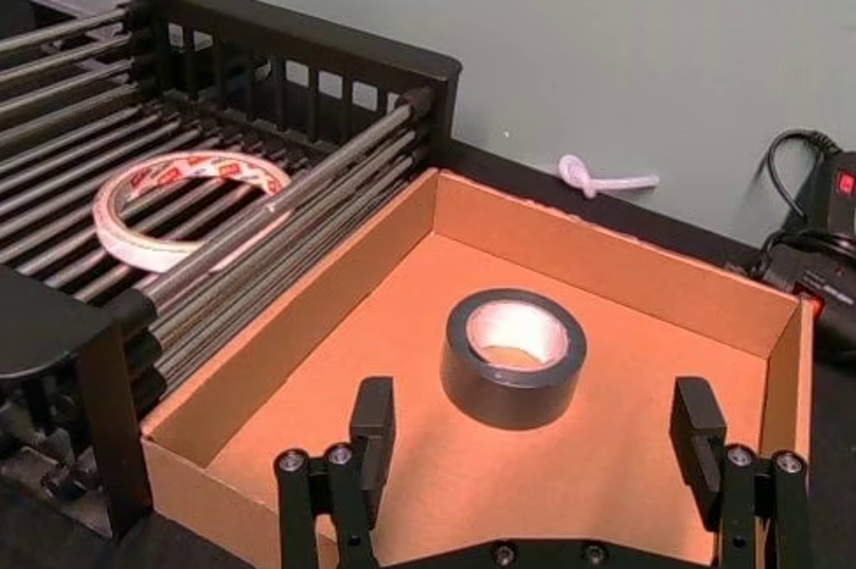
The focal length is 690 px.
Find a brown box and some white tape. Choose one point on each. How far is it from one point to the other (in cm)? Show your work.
Brown box: at (660, 313), depth ≈ 35.4 cm
White tape: at (145, 252), depth ≈ 30.5 cm
Offset in the image plane ≈ 24.1 cm
Depth offset = 35.4 − 30.5 = 4.9 cm
Distance = √(offset in the image plane² + depth offset²) = √(24.1² + 4.9²) = 24.6 cm
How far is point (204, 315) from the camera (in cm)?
24.0
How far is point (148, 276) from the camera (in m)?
0.307
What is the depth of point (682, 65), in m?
0.411
